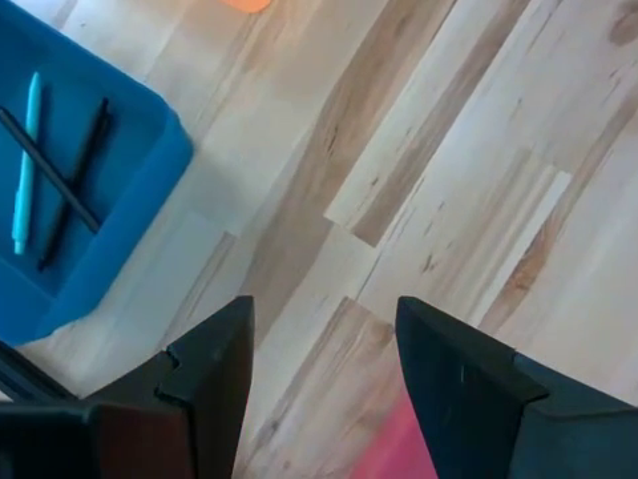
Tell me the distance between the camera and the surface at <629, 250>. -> around 300 mm
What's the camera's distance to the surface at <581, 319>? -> around 299 mm
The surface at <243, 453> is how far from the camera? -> around 312 mm
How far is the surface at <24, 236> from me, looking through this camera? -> around 324 mm
